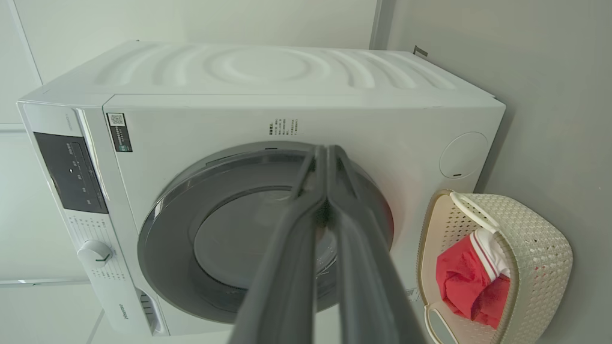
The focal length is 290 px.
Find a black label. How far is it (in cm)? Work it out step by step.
Location: (120, 132)
Edge pixels: (114, 113), (123, 151)
Size in the image = √((123 − 114)² + (151 − 113)²) = 39 px
Real size ≈ 6.0 cm
Depth = focal length × real size ÷ size in the image = 290 × 6.0 ÷ 39 = 44.6 cm
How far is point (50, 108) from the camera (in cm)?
40.2
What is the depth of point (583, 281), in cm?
41.8
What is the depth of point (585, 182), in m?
0.43
